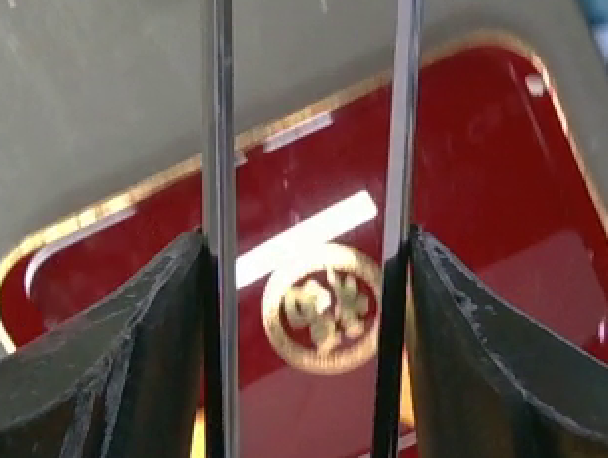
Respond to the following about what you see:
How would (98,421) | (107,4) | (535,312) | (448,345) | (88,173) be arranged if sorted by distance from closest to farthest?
1. (98,421)
2. (448,345)
3. (107,4)
4. (88,173)
5. (535,312)

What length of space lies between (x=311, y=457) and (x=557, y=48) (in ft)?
0.68

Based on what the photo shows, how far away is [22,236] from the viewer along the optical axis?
1.068 feet

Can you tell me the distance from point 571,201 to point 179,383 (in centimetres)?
25.3

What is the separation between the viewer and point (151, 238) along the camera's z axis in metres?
0.33

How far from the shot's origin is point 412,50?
0.30m

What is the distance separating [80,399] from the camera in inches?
2.95

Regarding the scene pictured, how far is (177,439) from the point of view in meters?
0.11

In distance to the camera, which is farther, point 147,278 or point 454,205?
point 454,205

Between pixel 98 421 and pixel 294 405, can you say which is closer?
pixel 98 421

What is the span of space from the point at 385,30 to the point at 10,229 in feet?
0.57

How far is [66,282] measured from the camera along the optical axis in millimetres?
328

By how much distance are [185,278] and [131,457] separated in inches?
1.48

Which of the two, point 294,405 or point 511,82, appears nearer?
point 511,82

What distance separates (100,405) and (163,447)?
0.092 ft

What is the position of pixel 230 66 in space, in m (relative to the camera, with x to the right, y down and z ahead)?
(-0.029, -0.065, 0.307)

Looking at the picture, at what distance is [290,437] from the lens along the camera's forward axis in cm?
35.6

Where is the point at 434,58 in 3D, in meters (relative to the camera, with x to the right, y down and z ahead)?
(0.051, -0.067, 0.297)

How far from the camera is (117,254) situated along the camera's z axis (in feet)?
1.07

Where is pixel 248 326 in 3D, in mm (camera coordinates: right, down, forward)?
(-23, 41, 339)

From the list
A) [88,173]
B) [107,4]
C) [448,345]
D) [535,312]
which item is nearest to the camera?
[448,345]

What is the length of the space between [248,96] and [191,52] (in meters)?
0.03

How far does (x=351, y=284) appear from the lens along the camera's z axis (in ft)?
1.10
